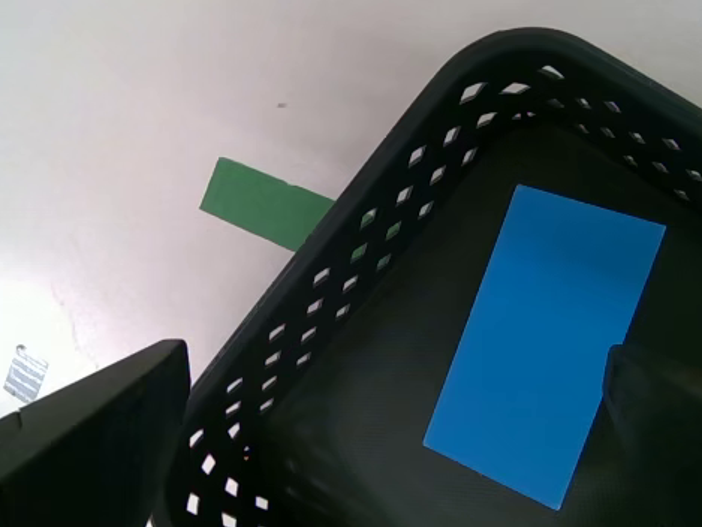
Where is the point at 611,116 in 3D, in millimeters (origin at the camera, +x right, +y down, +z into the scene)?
(72, -41, 159)

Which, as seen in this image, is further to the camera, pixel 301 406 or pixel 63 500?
pixel 301 406

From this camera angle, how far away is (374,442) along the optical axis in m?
0.210

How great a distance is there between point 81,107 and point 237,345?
0.177m

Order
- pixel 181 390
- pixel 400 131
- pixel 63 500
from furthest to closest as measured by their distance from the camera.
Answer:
pixel 400 131
pixel 181 390
pixel 63 500

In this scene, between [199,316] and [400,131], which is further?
[199,316]

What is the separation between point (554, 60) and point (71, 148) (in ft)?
0.759

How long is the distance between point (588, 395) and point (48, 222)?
10.02 inches

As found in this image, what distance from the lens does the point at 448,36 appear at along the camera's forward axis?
21.2 centimetres

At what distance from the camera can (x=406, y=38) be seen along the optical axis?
21.9cm

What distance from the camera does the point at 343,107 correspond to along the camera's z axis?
227 mm

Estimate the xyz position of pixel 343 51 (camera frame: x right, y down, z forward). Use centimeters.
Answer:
(-0.3, -8.4, 22.8)

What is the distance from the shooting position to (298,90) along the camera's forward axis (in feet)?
0.771

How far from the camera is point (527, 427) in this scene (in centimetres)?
18.4

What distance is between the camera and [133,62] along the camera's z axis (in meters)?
0.270

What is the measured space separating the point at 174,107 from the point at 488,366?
0.176m

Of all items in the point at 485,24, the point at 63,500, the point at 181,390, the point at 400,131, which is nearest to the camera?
the point at 63,500

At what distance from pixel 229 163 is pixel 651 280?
0.166m

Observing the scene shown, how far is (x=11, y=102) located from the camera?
301 millimetres

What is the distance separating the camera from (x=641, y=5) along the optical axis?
187 mm

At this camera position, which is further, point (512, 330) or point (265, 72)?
point (265, 72)

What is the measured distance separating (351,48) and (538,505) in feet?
0.584

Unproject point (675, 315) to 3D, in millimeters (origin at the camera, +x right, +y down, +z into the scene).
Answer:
(99, 16, 177)
